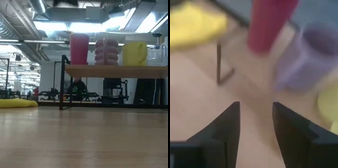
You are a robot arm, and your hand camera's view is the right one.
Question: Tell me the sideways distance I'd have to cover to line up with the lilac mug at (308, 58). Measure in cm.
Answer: right 8.0

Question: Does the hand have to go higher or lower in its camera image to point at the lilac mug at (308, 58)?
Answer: up

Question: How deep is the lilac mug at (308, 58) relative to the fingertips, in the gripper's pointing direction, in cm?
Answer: 12.2

